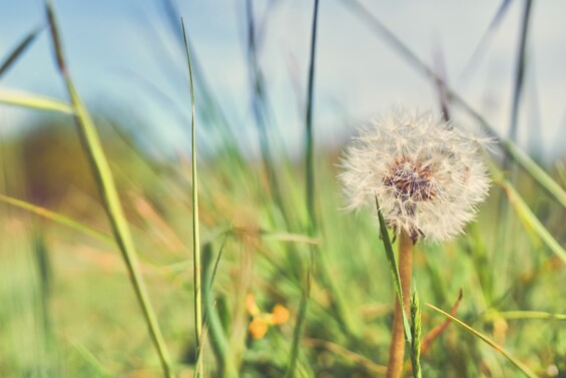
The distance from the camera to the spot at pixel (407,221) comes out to 0.240 meters.
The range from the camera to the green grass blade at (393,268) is 0.234 meters.
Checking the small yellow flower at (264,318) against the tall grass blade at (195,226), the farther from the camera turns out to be the small yellow flower.
